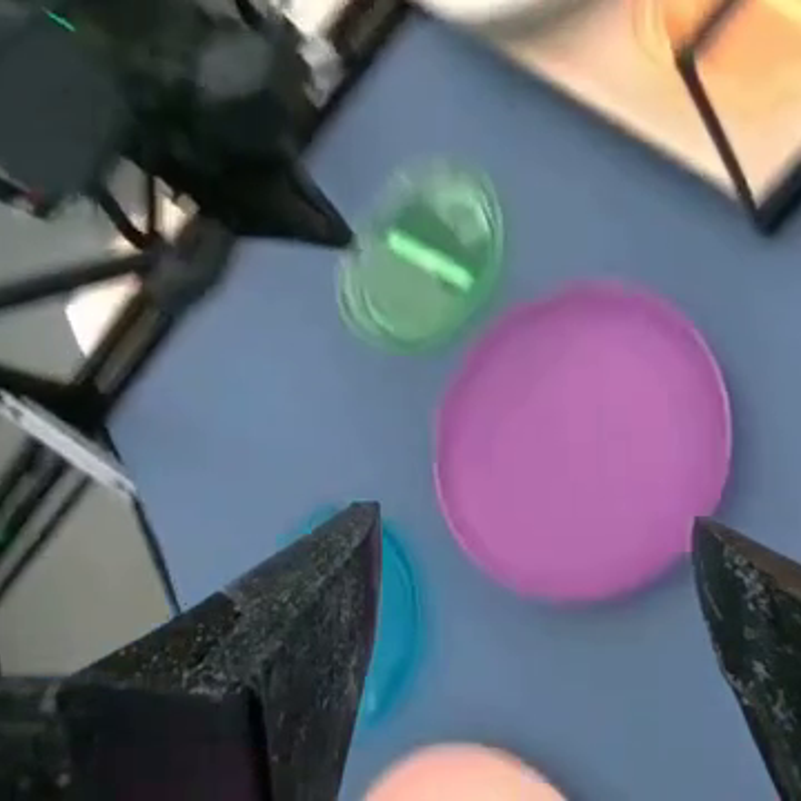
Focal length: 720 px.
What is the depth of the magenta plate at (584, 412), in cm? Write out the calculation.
True span ≈ 19.6 cm
Opposite edges: (581, 283), (581, 599)
Span in pixels = 599 - 283 = 316 px
Depth = focal length * true span / span in pixels = 720 * 19.6 / 316 = 44.7 cm
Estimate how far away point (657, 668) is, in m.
0.400
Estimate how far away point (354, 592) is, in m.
0.089
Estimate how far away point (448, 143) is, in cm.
58.6
